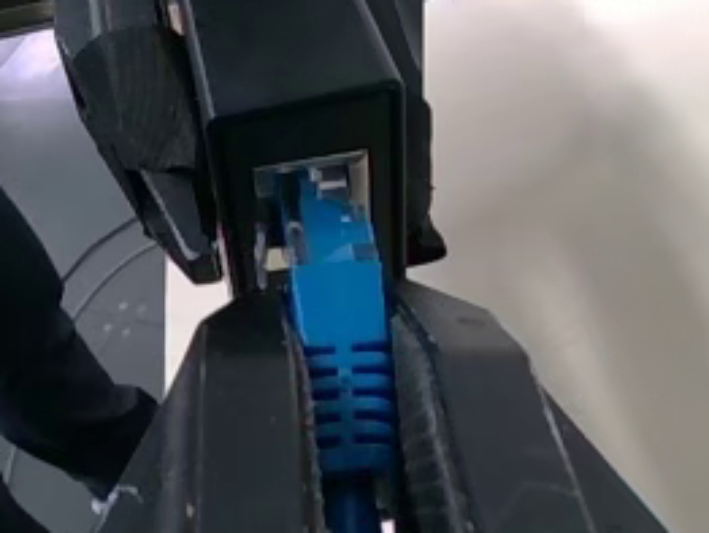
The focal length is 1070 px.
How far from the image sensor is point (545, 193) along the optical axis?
0.248 metres

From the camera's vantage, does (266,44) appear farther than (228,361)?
Yes

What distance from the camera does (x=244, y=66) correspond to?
10.1cm

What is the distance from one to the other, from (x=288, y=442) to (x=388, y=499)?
0.015 m

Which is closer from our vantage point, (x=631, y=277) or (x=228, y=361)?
(x=228, y=361)

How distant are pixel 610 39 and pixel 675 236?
0.222 feet

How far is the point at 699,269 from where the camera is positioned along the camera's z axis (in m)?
0.216

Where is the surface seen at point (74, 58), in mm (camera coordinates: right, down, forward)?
(-31, -23, 116)

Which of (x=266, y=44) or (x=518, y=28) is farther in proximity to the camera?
(x=518, y=28)

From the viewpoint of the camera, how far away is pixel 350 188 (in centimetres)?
10.4

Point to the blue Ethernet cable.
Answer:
(342, 361)

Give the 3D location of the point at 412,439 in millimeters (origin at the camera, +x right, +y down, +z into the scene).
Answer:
(4, 12, 76)

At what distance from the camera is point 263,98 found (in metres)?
0.098

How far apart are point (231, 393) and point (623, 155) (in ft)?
0.613

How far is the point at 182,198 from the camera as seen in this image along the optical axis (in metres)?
0.112

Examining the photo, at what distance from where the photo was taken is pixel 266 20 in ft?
0.343

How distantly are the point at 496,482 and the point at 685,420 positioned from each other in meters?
0.139

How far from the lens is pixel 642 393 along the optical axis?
0.205 m
